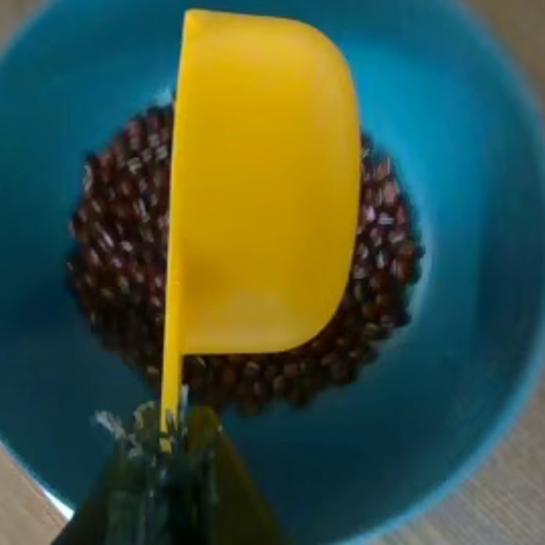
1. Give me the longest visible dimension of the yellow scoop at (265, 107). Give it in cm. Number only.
5.7
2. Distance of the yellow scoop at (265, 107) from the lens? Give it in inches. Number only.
4.1
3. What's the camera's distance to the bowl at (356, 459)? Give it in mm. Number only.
189
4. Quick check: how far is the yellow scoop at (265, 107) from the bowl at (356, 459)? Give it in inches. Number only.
5.1
